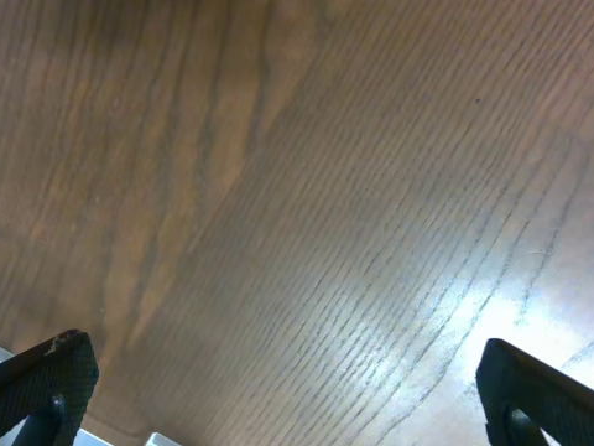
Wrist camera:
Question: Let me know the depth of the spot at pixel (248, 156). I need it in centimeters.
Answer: The spot at pixel (248, 156) sits about 21.0 cm away.

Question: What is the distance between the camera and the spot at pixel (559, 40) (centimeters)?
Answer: Close to 18.7 cm.

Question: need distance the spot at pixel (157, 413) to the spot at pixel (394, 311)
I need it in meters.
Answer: That's roughly 0.164 m.

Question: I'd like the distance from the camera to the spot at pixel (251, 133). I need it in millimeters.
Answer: Around 207 mm.

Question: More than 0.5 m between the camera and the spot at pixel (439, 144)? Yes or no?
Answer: No

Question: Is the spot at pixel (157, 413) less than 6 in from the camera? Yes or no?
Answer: No

